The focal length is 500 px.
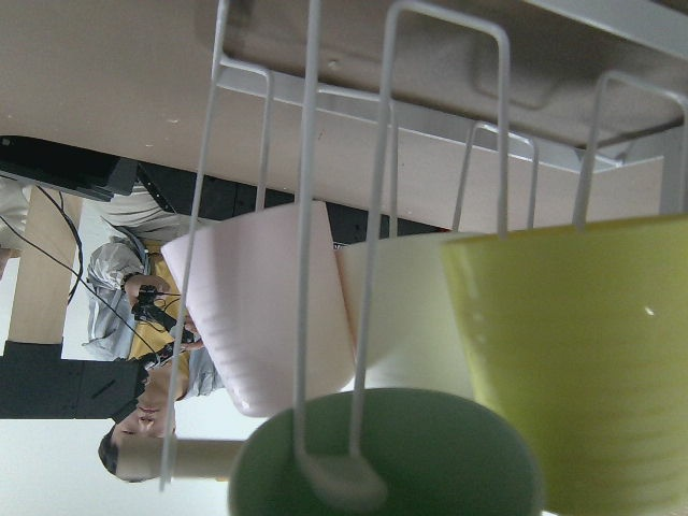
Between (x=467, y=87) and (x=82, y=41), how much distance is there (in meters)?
0.193

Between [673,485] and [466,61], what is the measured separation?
17.3cm

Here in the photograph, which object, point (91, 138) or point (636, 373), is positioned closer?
point (636, 373)

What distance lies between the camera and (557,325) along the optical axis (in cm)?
13.2

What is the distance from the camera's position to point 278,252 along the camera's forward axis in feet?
0.639

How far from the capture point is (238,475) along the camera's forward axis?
15.3 cm

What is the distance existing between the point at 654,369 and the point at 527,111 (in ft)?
0.562

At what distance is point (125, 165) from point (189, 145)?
0.524 feet

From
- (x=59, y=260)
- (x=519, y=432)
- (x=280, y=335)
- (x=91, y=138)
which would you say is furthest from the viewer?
(x=59, y=260)

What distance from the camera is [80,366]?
1.029 meters

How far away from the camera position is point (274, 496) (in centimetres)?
16.2

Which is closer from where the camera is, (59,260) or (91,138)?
(91,138)

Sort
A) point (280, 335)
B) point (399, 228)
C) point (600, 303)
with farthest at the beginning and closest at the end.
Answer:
point (399, 228) → point (280, 335) → point (600, 303)

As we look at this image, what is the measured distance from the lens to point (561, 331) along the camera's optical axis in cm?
13.2

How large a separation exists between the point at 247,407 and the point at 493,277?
0.396 feet

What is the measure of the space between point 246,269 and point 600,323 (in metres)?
0.123

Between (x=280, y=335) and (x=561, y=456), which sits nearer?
(x=561, y=456)

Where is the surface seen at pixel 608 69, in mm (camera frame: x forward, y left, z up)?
(205, -109, 79)

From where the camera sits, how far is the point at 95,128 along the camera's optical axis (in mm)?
414

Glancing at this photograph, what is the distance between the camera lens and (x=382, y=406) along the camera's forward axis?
0.594 ft

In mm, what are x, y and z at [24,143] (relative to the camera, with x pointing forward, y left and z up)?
(500, 322, 118)

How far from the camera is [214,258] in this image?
0.637 ft

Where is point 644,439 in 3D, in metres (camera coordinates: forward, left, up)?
(0.129, -0.078, -0.046)
